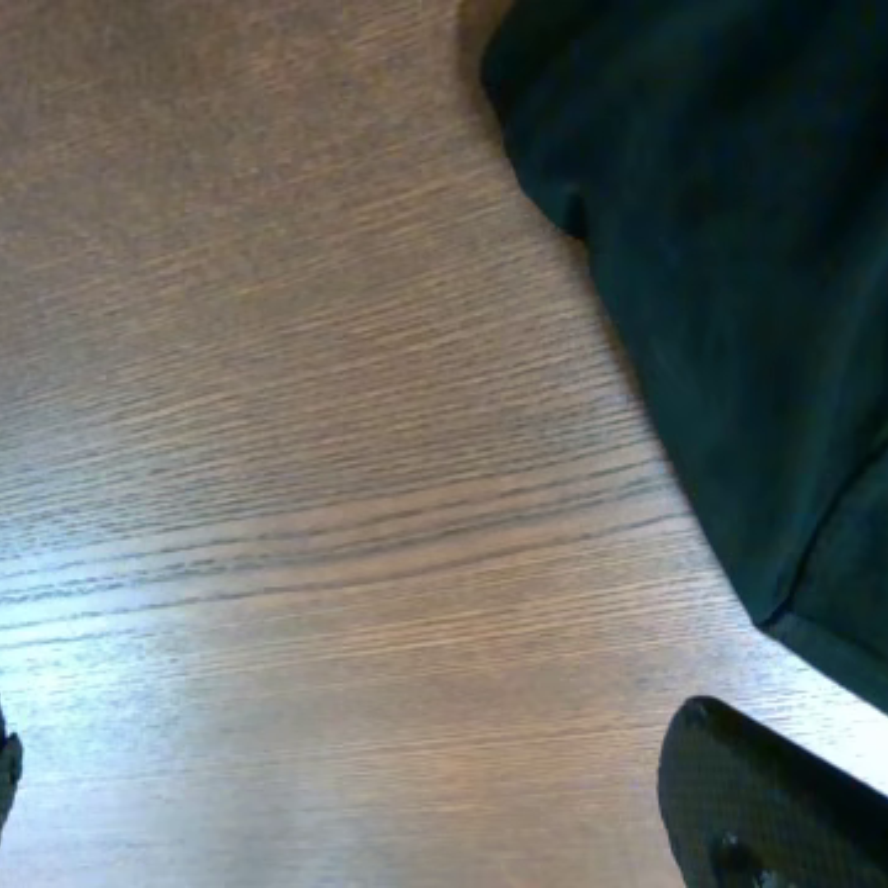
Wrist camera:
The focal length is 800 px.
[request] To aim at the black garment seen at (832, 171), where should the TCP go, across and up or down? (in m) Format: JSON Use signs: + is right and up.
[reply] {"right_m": 0.095, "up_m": 0.055}
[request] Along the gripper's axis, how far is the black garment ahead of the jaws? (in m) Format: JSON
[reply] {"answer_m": 0.090}
